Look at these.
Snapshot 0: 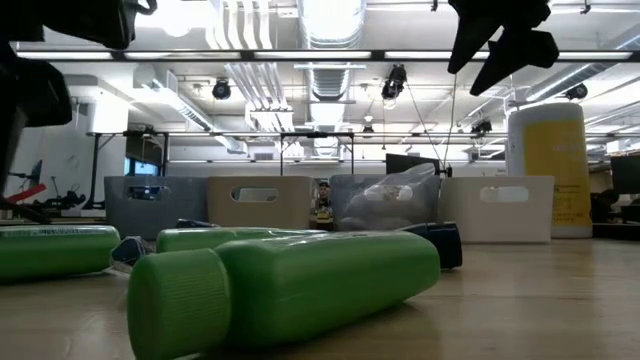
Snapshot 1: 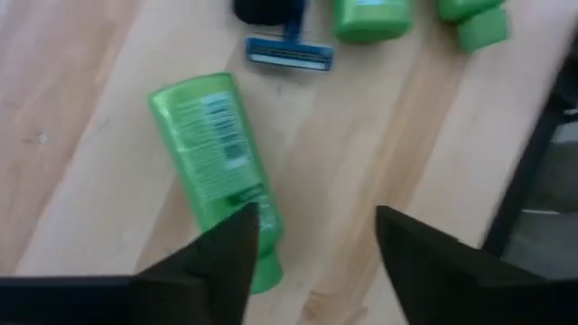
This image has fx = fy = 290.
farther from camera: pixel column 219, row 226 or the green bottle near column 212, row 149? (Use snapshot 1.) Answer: the green bottle near column 212, row 149
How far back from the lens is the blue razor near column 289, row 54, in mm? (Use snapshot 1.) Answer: around 136 millimeters
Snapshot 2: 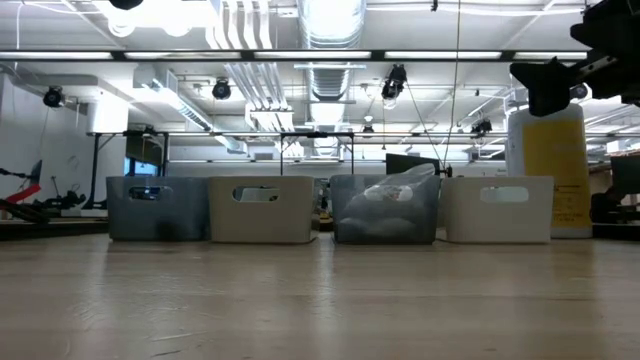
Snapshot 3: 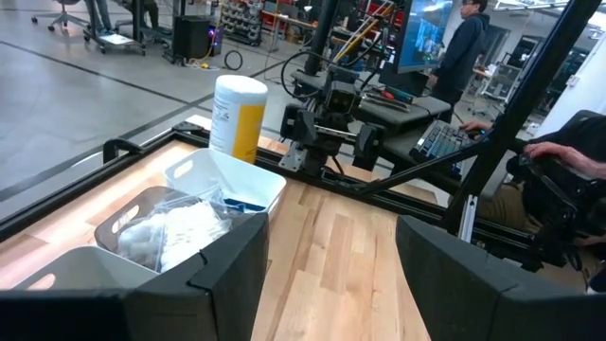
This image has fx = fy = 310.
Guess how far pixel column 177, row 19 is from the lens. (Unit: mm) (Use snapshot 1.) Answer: around 134 millimeters
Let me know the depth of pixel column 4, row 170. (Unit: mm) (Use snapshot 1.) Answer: around 123 millimeters
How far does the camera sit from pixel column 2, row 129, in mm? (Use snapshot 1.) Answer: around 122 millimeters
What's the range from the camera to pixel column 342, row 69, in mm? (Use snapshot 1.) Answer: around 156 millimeters
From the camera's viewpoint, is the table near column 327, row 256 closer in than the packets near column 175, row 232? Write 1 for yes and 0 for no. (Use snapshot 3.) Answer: 0
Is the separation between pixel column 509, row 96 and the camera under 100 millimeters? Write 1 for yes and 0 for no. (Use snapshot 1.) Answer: 0
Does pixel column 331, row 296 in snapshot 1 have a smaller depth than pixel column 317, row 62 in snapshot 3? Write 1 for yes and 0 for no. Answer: 1
